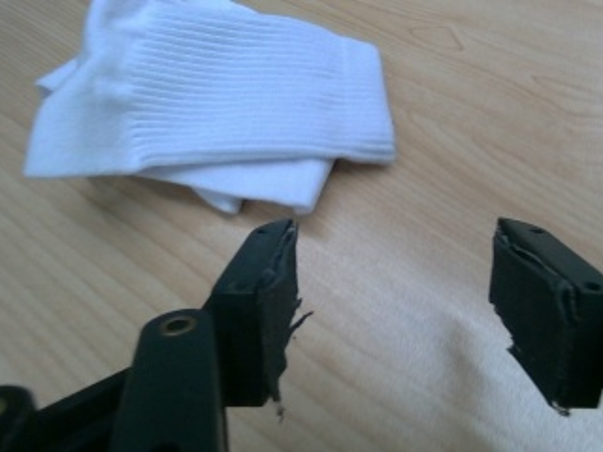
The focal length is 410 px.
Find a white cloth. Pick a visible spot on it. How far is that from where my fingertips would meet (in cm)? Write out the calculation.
Where the fingertips would meet: at (391, 249), depth ≈ 11.2 cm
White cloth: at (213, 96), depth ≈ 17.4 cm
Forward = object depth − fingertip depth = 17.4 − 11.2 = 6.2 cm
Right of the fingertips ≈ -7.1 cm
Down from the fingertips ≈ -6.1 cm
Distance = √(forward² + right² + down²) = √(6.2² + (-7.1)² + (-6.1)²) = 11.2 cm
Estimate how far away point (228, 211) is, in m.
0.17
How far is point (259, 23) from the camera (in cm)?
18.2
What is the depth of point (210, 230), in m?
0.17
